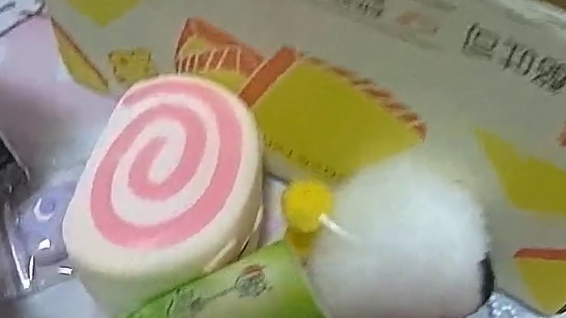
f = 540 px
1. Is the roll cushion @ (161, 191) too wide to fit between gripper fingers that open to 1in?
Yes
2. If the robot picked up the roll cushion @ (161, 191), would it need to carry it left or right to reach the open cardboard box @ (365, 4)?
Right
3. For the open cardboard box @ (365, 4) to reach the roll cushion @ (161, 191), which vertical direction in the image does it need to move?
Down
